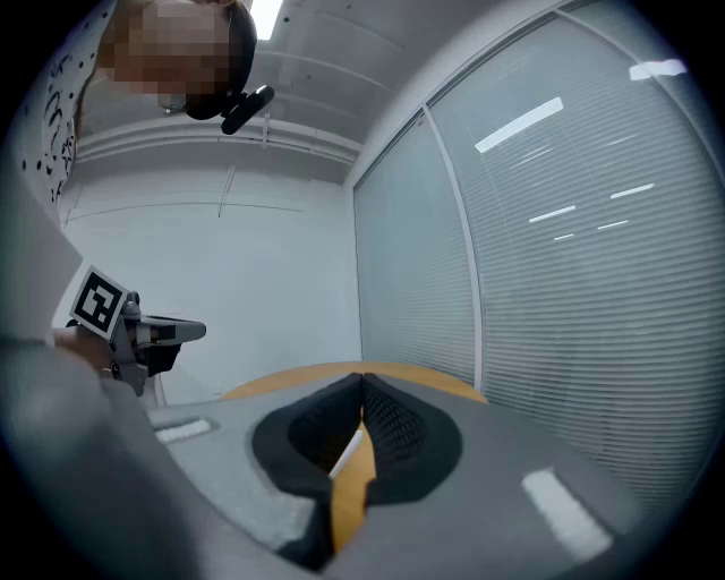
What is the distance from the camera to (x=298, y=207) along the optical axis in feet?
5.76

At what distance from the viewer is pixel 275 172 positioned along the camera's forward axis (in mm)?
1694

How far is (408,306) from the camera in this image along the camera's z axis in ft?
3.51

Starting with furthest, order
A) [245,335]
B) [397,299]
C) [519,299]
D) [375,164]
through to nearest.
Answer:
[375,164] > [245,335] > [397,299] > [519,299]

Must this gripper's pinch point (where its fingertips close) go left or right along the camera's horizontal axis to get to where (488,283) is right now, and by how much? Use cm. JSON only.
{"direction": "right", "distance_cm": 53.4}

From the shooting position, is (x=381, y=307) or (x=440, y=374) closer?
(x=440, y=374)

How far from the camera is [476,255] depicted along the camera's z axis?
0.68 m

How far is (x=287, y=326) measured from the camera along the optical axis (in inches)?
58.61

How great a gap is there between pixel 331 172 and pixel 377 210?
4.094ft

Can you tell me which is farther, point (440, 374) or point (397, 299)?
point (397, 299)

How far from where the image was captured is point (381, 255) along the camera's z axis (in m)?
1.34

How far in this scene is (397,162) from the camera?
45.89 inches

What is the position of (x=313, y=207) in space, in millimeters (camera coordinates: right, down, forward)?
(-594, -929, 1839)

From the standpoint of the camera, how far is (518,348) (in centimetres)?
50.6

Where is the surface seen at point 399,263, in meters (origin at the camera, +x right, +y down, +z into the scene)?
(0.240, -0.168, 1.157)

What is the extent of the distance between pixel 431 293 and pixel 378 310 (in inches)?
20.76

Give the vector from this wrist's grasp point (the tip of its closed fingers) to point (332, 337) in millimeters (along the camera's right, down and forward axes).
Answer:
(-313, 442, 1559)

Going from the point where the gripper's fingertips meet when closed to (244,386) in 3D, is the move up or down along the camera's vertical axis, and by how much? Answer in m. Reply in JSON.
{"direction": "down", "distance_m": 0.393}

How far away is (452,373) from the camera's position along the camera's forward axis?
0.76m

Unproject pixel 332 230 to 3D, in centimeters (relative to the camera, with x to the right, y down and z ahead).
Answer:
(-36.7, -66.0, 189.6)

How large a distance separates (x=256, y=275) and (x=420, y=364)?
1.54 metres

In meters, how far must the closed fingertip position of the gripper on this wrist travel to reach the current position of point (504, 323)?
0.74

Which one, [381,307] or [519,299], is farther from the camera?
[381,307]

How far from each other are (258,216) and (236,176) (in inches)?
25.57

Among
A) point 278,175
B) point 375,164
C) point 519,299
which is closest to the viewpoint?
point 519,299

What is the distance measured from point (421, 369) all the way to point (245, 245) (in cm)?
178.5

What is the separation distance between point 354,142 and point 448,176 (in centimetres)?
140.1
